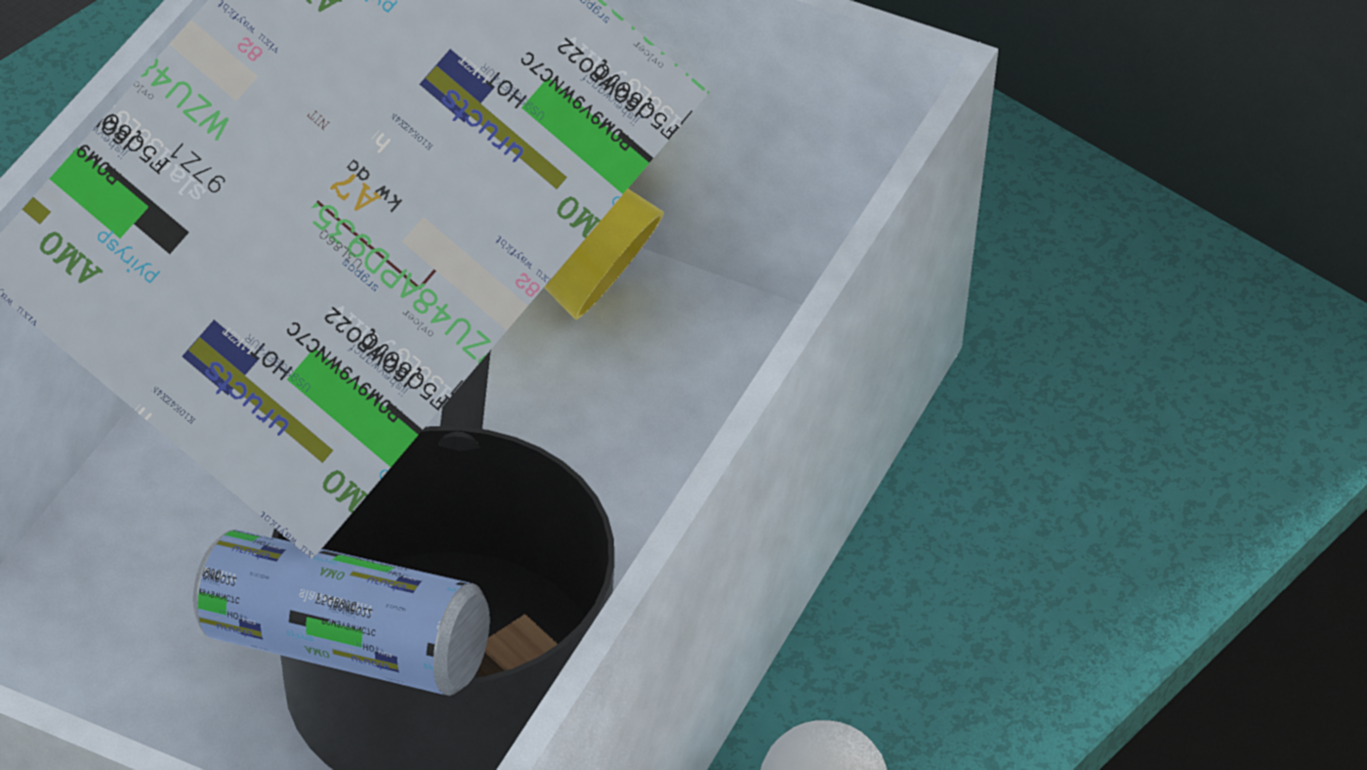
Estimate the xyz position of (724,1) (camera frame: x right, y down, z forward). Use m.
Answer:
(0.021, -0.203, 1.866)

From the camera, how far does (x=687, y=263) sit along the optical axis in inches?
79.27

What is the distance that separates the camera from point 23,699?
1505 millimetres

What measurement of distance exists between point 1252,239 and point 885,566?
340 millimetres

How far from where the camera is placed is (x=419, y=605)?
1.62 m

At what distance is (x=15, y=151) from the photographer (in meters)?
2.07

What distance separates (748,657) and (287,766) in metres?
0.24

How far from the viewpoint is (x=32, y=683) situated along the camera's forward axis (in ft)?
5.87

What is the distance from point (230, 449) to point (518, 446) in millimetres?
184

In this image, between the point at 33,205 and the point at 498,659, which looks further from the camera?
the point at 498,659

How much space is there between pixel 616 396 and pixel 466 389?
15.6cm

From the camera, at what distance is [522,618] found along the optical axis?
70.14 inches

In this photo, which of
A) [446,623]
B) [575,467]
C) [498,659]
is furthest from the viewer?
[575,467]

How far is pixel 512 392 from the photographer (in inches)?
76.37

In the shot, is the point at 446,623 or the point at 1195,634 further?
the point at 1195,634

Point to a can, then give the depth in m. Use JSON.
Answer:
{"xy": [342, 612], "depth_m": 1.634}

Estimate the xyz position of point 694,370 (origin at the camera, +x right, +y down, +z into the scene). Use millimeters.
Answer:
(6, -8, 1955)

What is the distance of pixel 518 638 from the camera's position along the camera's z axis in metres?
1.77
